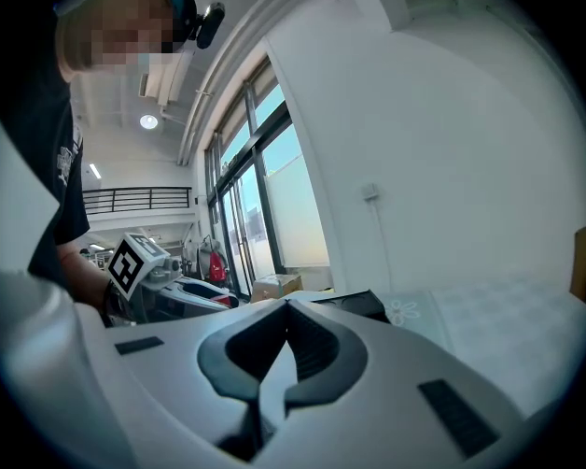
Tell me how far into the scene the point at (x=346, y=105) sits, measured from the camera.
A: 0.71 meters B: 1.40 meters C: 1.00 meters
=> A
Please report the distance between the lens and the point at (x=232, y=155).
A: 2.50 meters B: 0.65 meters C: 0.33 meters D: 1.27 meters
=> A
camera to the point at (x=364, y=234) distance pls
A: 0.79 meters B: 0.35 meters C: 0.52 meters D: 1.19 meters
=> A
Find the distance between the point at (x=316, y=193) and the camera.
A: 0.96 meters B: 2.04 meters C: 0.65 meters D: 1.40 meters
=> A
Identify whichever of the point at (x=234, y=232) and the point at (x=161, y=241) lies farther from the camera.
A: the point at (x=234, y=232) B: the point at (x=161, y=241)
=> B
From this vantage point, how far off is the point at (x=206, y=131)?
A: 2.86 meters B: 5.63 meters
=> A
